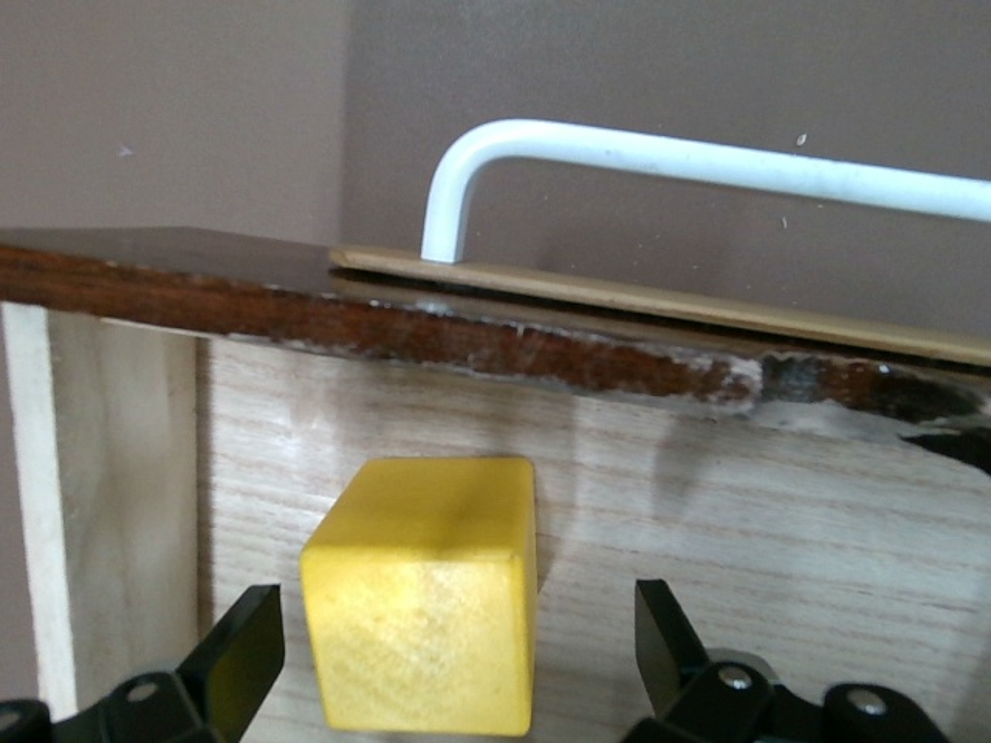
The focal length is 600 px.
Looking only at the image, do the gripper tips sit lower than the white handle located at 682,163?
Yep.
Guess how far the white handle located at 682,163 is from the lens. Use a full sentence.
The depth of the white handle located at 682,163 is 112 millimetres.
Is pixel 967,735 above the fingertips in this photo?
Nope.
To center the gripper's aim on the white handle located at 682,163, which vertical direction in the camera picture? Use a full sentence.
In the camera picture, the jaws need to travel toward the white handle located at 682,163 by going up.
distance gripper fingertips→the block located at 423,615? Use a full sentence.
The distance from the fingertips to the block located at 423,615 is 31 millimetres.
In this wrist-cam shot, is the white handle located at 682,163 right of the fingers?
Yep
